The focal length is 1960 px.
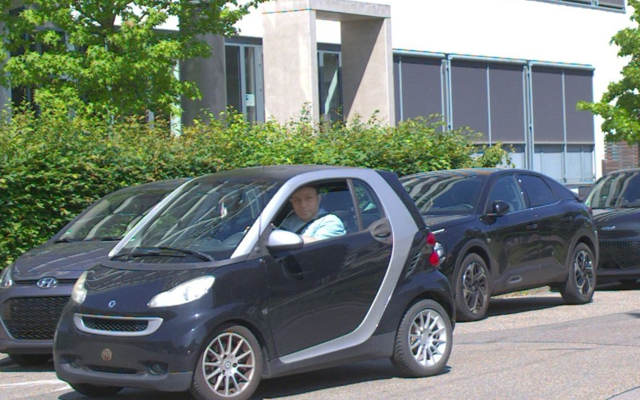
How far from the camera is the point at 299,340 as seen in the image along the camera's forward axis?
13181 mm

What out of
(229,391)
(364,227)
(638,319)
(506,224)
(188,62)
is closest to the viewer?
(229,391)

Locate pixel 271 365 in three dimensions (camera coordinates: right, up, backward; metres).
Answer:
(-0.32, -1.07, -12.77)

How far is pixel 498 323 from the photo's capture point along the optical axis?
16928 millimetres

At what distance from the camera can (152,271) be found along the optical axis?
42.2ft

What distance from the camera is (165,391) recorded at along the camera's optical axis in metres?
12.8

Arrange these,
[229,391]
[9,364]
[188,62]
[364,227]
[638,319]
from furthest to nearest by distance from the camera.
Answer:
[188,62]
[638,319]
[9,364]
[364,227]
[229,391]

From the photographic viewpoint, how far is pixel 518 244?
19753mm

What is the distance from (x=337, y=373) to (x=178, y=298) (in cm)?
136

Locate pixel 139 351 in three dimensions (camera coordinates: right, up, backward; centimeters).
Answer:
(-118, -98, -1289)

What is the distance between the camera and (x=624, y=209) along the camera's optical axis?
24206 millimetres

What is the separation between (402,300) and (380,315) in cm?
29

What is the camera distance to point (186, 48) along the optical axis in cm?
2373

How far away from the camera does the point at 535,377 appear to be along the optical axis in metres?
12.8

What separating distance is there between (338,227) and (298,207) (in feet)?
1.02

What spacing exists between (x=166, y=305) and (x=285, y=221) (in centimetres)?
99

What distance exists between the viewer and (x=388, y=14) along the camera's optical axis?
36.8 meters

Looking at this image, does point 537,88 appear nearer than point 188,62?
No

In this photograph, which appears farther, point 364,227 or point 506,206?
point 506,206

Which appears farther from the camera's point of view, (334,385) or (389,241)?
(389,241)

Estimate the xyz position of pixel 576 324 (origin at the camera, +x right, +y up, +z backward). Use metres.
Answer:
(2.17, -1.04, -16.54)

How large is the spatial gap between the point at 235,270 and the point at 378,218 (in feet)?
4.83

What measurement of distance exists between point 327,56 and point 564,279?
11626 mm
